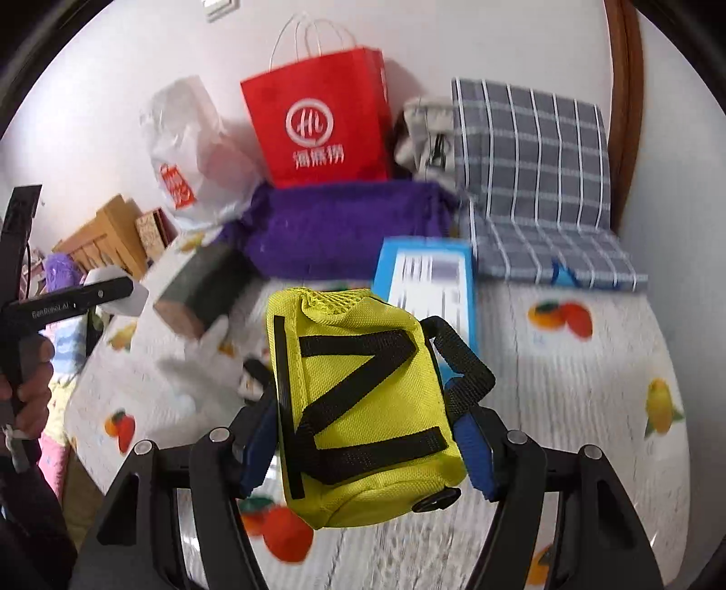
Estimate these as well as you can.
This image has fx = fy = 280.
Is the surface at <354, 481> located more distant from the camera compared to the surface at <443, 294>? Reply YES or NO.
NO
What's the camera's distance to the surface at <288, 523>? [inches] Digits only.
6.5
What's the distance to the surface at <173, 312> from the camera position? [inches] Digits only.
10.6
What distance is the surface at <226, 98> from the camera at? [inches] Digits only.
17.2
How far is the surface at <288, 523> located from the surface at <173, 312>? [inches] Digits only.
10.0
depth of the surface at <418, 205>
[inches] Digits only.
15.8
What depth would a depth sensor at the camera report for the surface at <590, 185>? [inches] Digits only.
11.7
